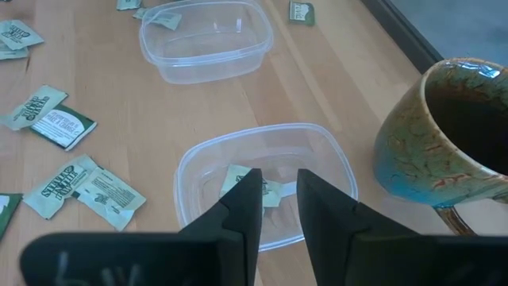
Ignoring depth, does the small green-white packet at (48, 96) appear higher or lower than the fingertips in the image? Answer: higher
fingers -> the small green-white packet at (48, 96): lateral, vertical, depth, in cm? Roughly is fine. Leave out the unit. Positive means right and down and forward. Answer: -24, +0, +19
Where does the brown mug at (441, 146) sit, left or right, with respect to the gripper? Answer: right
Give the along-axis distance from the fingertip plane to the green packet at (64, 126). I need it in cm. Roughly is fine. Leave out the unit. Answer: 16
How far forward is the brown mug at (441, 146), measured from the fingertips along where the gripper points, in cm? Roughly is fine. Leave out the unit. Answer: 6
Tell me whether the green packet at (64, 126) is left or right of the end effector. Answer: left
